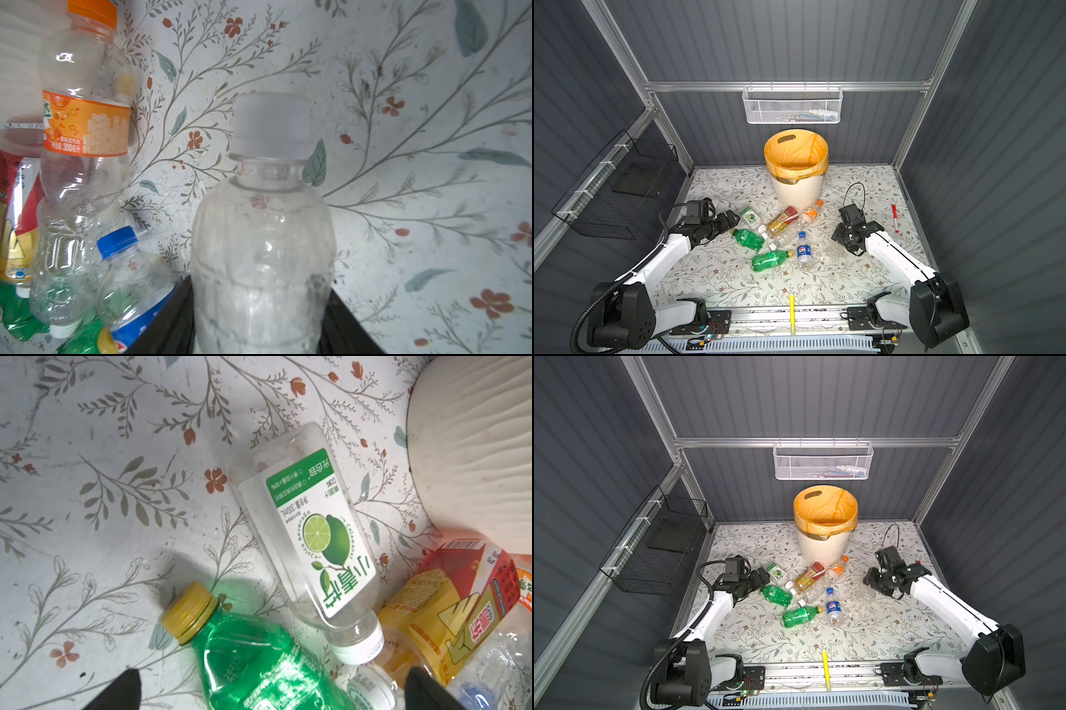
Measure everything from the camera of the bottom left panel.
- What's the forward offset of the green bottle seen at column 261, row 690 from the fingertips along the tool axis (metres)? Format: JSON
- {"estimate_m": 0.044}
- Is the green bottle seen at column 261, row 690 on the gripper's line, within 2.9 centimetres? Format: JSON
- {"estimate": false}
